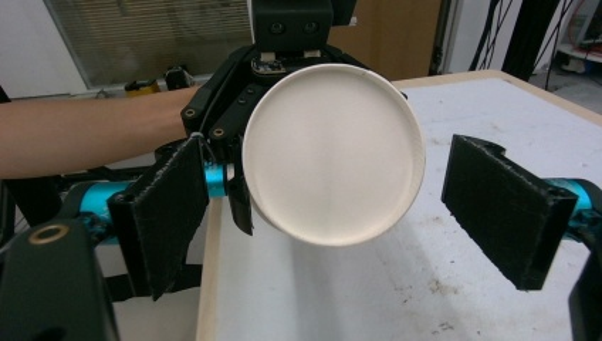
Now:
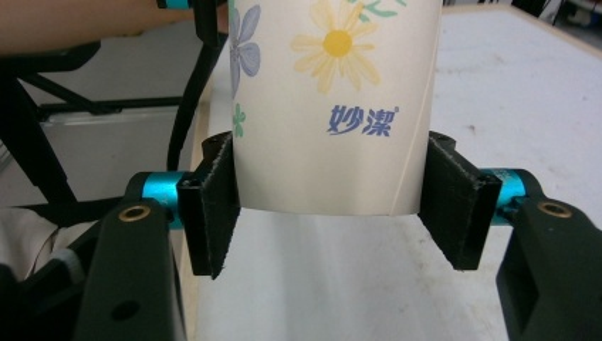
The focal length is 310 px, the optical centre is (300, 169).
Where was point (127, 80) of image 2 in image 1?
hidden
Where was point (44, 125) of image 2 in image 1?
[66, 195]
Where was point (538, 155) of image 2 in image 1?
hidden
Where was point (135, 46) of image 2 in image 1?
hidden
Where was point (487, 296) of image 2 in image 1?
out of view
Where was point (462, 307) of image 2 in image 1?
out of view
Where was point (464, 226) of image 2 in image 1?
on the gripper
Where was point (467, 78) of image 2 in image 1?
hidden
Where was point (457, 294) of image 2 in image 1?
out of view
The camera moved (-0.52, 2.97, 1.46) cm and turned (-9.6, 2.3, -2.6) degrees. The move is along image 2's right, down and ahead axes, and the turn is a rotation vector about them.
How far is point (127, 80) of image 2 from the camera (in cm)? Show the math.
Match in image 1: hidden, so can't triangulate
Depth ≈ 170.0 cm
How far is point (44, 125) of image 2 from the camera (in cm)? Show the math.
Match in image 1: (66, 195)
Lens distortion: small
Without the rotation = (66, 195) rotated by (9.6, -2.3, 2.6) degrees = (45, 132)
Shift in y = 132 − 125 = 7 px, too small to triangulate
Depth ≈ 139.9 cm
